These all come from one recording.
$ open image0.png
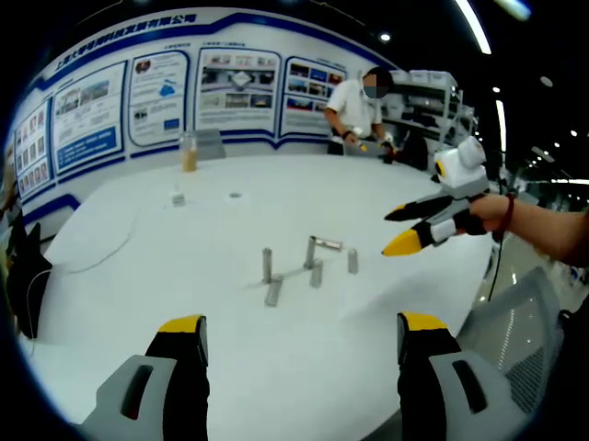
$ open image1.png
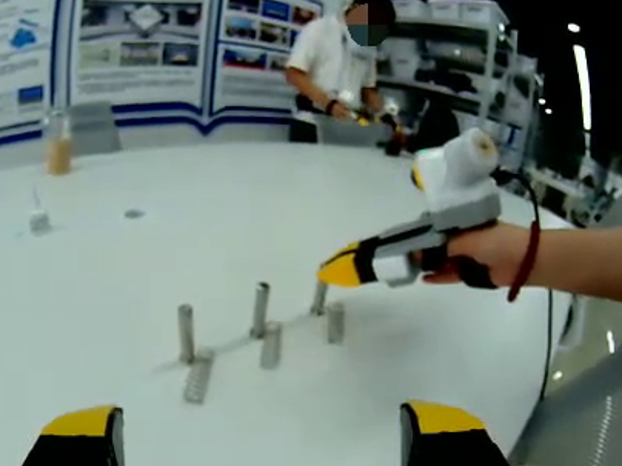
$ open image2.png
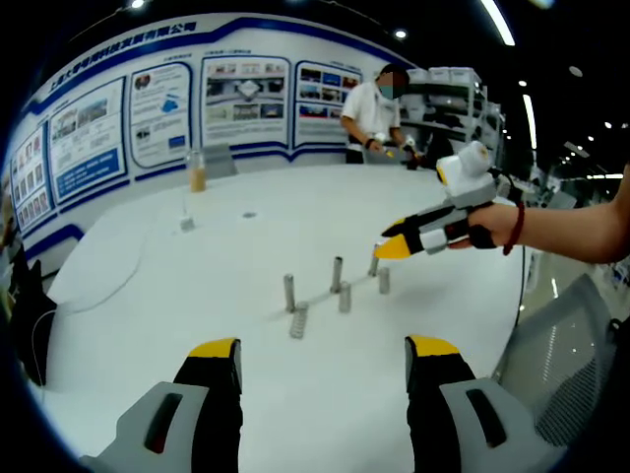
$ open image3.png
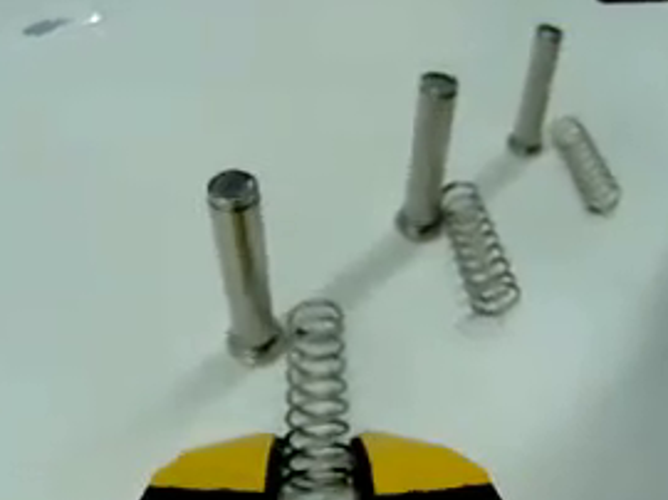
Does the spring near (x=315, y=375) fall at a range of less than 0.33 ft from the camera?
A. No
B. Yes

A

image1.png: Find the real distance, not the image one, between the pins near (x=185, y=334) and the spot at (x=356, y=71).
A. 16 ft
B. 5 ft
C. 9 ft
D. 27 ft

B

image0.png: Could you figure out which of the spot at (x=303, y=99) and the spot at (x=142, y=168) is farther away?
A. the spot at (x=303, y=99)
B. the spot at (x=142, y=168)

A

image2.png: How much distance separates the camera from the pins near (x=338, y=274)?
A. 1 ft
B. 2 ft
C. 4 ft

A

